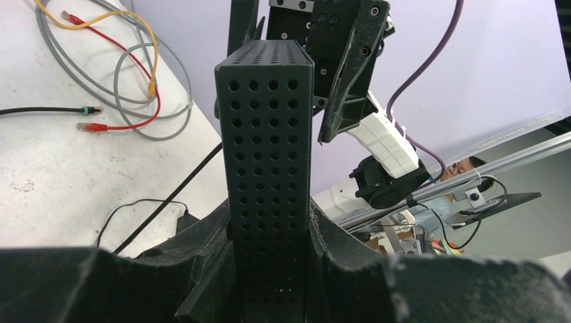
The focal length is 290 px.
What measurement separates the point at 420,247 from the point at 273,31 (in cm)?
69.2

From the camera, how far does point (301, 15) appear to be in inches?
10.28

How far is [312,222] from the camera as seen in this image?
0.328 feet

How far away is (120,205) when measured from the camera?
1.623 feet

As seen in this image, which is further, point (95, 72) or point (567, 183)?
point (567, 183)

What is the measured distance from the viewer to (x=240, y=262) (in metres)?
0.06

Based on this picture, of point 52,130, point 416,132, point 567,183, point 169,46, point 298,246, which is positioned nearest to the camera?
point 298,246

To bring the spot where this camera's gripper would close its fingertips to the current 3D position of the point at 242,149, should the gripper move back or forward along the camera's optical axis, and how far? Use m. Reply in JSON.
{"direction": "back", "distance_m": 0.065}

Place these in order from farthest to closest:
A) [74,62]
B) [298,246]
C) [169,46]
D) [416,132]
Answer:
[416,132] → [169,46] → [74,62] → [298,246]

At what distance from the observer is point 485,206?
2.629 feet

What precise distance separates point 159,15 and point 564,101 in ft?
3.82

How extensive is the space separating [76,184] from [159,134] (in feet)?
0.78

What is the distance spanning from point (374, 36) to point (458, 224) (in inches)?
27.50

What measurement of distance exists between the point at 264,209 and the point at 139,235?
1.600ft

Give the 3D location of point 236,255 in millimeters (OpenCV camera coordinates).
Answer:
(-11, 22, 71)

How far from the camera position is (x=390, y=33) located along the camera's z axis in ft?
1.02

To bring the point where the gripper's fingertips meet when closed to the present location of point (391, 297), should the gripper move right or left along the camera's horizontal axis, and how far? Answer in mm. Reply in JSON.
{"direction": "right", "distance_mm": 17}

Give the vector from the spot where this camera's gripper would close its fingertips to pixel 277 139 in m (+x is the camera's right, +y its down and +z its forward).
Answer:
(0.003, -0.024, -0.065)

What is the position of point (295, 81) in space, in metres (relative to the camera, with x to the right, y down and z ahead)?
(0.003, -0.022, 0.076)

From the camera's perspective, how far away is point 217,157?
0.81 m

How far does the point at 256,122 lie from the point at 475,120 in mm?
1003

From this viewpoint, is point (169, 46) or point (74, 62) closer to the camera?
point (74, 62)

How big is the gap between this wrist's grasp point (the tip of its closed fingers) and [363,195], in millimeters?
444

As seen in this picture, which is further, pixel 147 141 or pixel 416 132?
pixel 416 132

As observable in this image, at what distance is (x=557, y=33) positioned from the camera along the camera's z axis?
747mm

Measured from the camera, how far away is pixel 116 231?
467 millimetres

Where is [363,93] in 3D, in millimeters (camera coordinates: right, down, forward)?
(72, -64, 260)
